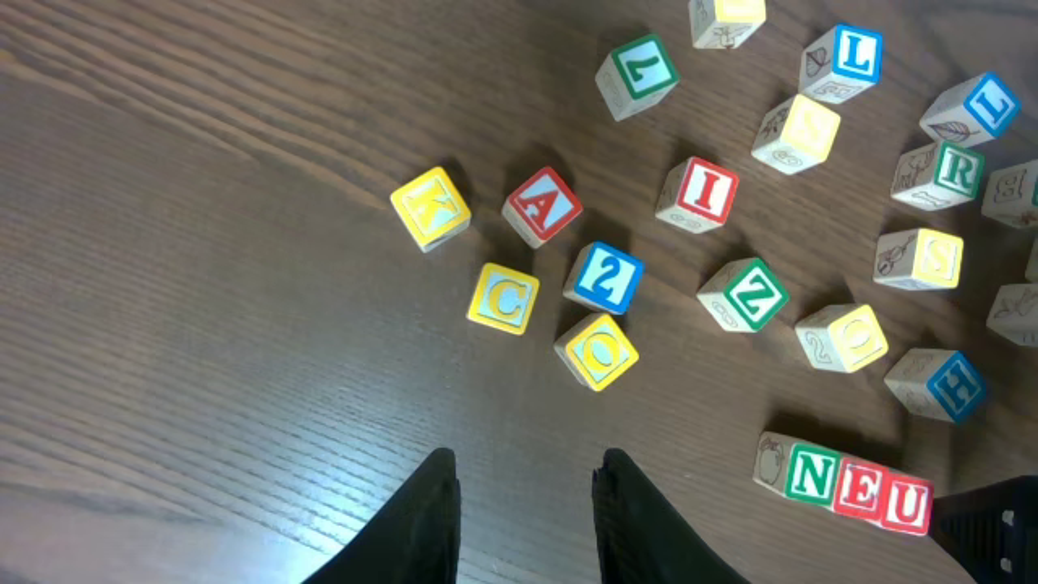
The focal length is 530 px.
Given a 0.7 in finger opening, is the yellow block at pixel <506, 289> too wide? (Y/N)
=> Y
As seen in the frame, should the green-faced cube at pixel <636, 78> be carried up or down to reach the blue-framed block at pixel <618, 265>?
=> down
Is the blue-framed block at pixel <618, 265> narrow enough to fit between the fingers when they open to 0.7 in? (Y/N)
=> N
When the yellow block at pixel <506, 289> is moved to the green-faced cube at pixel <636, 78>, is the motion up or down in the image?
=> up
